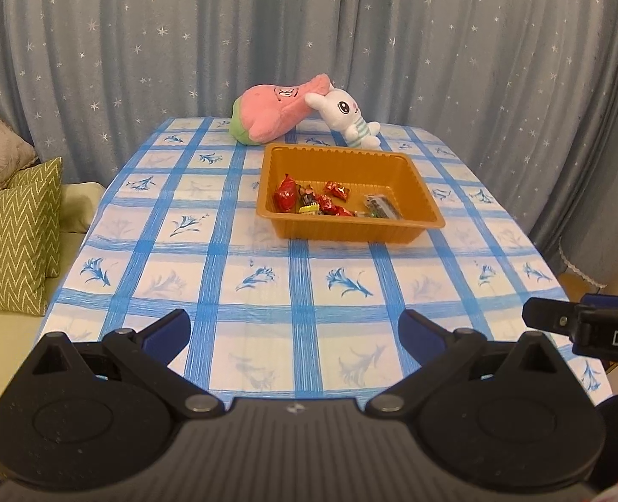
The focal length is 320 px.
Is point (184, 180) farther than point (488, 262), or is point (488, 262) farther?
point (184, 180)

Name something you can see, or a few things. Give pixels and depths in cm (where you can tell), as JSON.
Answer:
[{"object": "pink plush", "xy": [276, 112], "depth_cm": 62.6}, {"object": "white rabbit plush", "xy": [348, 119], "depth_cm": 63.5}, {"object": "dark clear-wrapped bar", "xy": [382, 206]}, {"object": "orange tray", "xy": [427, 212], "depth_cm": 47.0}]

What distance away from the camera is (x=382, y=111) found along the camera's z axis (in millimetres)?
865

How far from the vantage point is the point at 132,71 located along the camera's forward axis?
2.366ft

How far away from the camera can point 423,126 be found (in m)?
0.96

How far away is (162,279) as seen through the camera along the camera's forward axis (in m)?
0.39

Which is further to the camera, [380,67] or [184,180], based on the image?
[380,67]

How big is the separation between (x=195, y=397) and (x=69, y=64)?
43.72 inches

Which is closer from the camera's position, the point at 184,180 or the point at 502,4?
the point at 184,180

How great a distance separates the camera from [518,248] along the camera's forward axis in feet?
1.66

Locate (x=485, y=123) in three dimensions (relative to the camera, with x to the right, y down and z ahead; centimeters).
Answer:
(63.4, -44.2, 93.9)

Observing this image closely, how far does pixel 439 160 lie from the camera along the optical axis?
2.408ft

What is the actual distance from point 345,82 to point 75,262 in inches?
32.09

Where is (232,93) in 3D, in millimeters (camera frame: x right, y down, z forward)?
(-222, -458, 830)

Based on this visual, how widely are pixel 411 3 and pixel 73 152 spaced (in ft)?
4.05

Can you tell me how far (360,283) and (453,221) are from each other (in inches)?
10.01

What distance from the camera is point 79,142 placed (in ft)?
2.80

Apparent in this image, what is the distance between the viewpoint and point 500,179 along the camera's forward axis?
115.2 cm
